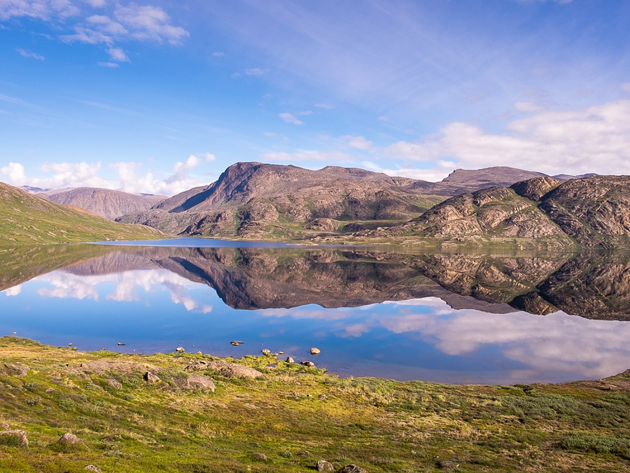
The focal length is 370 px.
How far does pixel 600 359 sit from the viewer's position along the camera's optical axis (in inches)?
2576

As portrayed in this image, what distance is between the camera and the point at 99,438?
913 inches

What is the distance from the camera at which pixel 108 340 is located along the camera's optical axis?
71562mm

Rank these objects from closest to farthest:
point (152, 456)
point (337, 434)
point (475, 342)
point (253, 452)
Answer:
point (152, 456), point (253, 452), point (337, 434), point (475, 342)

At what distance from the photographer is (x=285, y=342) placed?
75438 mm

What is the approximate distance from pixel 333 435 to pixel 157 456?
50.2 feet

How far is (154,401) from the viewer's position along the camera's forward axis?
112 feet

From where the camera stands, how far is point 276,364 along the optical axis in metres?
58.9

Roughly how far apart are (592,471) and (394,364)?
36.6 m

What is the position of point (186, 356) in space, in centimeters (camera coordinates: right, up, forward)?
(-2087, -1934, 5988)

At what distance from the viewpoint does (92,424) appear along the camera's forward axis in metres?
25.8

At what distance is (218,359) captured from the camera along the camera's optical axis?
5791 cm

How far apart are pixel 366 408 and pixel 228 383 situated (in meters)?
16.4

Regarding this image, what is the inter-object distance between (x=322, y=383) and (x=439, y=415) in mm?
16089

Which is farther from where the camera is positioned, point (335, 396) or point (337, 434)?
point (335, 396)

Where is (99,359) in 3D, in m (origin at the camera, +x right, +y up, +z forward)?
(-28.61, -16.35, 49.09)

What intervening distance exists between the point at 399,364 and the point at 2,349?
199 ft

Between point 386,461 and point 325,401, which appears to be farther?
point 325,401

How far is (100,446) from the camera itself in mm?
21438

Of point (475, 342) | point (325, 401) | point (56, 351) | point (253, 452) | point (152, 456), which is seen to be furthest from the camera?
point (475, 342)

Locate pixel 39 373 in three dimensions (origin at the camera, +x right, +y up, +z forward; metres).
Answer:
(-25.69, -12.74, 34.44)

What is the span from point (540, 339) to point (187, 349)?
71.4 m

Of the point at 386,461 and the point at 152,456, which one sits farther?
the point at 386,461
